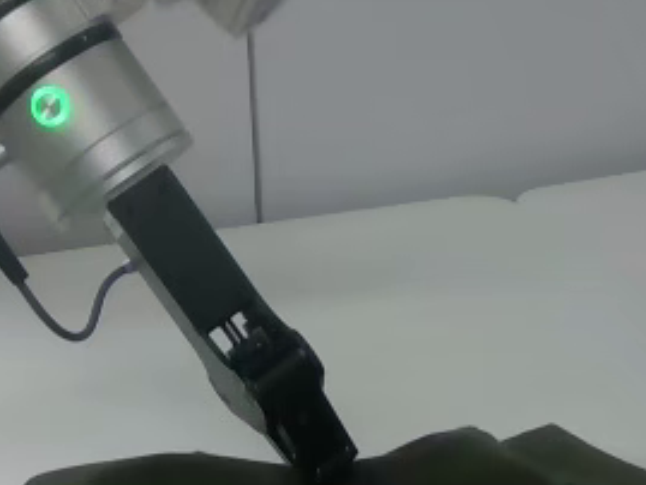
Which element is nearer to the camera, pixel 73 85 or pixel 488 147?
pixel 73 85

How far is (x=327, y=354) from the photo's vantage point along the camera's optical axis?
2.319 ft

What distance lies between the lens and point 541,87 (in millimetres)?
937

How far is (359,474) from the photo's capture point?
55.0cm

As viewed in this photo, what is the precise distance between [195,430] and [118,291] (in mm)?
176

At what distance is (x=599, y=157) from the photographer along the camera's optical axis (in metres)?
0.968

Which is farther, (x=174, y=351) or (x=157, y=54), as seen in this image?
(x=157, y=54)

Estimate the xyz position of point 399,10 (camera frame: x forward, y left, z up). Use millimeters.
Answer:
(892, -46, 138)

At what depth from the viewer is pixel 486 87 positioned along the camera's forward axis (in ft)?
3.036

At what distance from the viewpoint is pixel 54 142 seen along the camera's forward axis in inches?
19.08

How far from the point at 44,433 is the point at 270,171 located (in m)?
0.308

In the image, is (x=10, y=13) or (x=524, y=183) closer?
(x=10, y=13)

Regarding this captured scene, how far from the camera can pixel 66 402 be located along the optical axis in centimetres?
66.4

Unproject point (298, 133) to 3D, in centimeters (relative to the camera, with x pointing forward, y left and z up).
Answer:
(89.9, 1.5, 6.7)

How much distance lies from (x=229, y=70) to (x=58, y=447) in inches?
12.57

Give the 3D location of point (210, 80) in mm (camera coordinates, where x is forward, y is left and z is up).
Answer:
(871, 67, 95)

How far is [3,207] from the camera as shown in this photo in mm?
860

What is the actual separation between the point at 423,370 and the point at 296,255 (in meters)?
0.173

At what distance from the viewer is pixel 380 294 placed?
77.6 centimetres

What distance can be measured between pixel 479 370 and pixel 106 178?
10.04 inches

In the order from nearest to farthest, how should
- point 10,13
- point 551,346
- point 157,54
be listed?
point 10,13
point 551,346
point 157,54

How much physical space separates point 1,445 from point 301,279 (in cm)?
22.5

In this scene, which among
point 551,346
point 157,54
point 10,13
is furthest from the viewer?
point 157,54
